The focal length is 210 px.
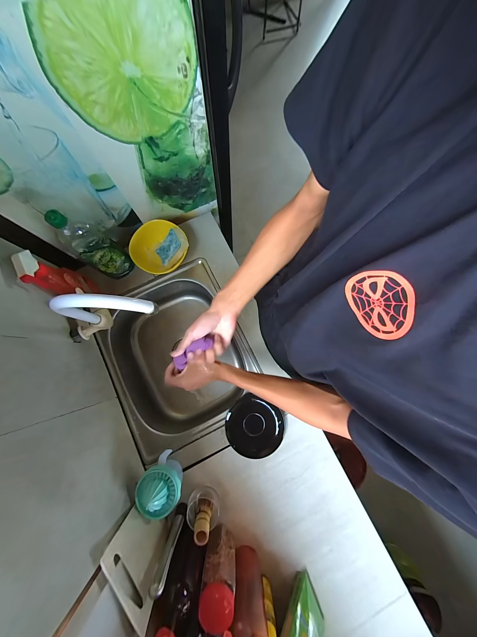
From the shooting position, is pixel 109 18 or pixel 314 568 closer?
pixel 109 18

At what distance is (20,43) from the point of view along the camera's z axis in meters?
0.284

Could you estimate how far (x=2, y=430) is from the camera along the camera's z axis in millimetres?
311

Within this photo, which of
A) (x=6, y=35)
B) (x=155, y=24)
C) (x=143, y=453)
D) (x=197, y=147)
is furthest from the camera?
(x=143, y=453)

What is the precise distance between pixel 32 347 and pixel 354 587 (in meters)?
0.943

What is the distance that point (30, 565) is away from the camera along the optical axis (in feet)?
0.893

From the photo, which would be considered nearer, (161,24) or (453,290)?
(453,290)

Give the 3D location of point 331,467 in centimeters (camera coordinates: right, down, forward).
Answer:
(25.3, 40.5, 58.4)

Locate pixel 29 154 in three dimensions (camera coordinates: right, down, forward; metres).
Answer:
(-0.382, -0.299, 0.391)

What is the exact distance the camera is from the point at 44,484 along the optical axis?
0.332 meters

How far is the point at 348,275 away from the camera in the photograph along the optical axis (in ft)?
0.754

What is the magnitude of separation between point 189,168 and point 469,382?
2.226 ft

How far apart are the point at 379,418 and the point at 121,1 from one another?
642mm

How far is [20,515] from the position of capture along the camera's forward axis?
0.286 m

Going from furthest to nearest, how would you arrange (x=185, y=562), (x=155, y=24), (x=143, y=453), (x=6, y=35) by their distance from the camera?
(x=143, y=453) > (x=185, y=562) > (x=155, y=24) > (x=6, y=35)

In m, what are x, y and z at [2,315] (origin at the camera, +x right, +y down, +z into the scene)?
(-0.444, -0.005, 0.402)

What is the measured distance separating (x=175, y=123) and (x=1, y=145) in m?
0.309

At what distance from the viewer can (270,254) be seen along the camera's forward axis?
0.418 m

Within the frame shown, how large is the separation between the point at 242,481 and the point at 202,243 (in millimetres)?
691

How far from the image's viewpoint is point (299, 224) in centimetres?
38.9

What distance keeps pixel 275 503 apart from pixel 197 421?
29.4 cm

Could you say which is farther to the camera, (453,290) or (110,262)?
(110,262)

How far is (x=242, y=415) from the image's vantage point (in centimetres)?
60.2
